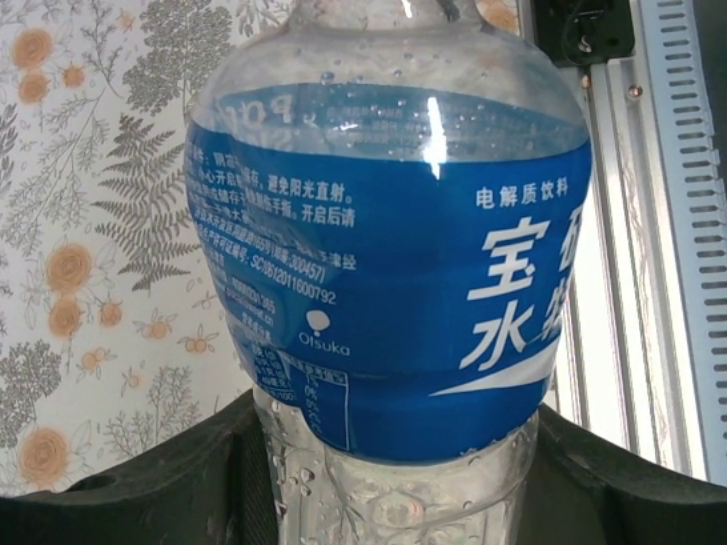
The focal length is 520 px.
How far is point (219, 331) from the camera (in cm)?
39.1
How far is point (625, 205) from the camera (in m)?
0.370
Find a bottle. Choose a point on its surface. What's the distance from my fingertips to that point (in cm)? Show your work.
Where the fingertips would meet: pixel (393, 386), depth ≈ 14.9 cm
Bottle: pixel (388, 267), depth ≈ 6.1 cm
Forward = object depth - fingertip depth = 6.1 - 14.9 = -8.8 cm
Right of the fingertips ≈ -0.1 cm
Down from the fingertips ≈ -2.5 cm
Straight-line distance = sqrt(forward^2 + right^2 + down^2) = sqrt((-8.8)^2 + (-0.1)^2 + (-2.5)^2) = 9.1 cm
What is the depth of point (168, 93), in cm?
43.6
